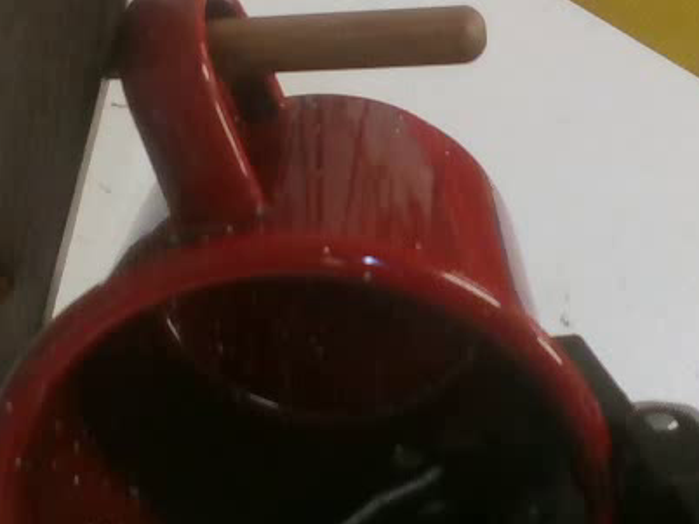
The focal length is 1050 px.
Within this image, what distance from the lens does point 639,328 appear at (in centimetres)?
54.4

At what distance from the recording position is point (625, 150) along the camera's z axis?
606 millimetres

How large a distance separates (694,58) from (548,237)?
50.9cm

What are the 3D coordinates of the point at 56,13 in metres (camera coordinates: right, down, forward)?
(-0.045, -0.038, 0.162)

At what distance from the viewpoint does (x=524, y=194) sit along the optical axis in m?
0.562

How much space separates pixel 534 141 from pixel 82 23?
44.5cm

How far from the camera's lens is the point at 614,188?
1.927ft

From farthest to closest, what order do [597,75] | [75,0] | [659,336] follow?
[597,75], [659,336], [75,0]

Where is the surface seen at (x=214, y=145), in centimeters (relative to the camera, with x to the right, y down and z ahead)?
(-1.8, -1.6, 14.4)

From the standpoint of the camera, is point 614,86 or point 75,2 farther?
point 614,86

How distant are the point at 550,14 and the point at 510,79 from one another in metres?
0.069

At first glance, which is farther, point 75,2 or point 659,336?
point 659,336

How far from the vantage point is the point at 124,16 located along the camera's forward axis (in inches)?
6.50

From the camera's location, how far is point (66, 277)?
1.463ft

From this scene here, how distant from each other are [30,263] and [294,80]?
339 mm

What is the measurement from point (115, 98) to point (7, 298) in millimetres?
291

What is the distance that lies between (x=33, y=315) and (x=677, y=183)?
18.05 inches

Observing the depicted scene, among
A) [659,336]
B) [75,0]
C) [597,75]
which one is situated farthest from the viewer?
[597,75]

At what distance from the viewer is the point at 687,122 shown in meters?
0.637

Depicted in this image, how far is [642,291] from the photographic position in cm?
55.7

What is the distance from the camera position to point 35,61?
0.559 ft

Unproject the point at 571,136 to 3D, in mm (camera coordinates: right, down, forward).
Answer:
(126, -72, 596)

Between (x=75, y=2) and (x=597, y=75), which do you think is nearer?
(x=75, y=2)
